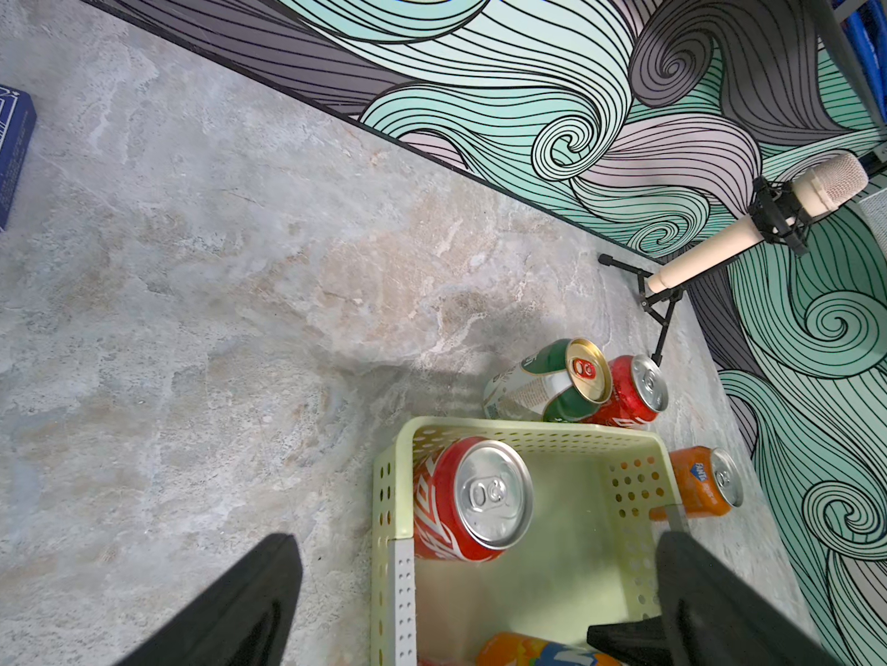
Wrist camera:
the corner red can at 474,495 aperture needed ... 7 centimetres
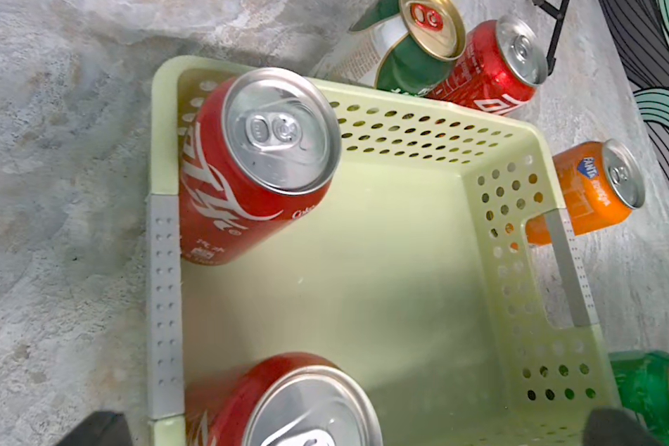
the orange can at 601,179 aperture needed ... 7 centimetres
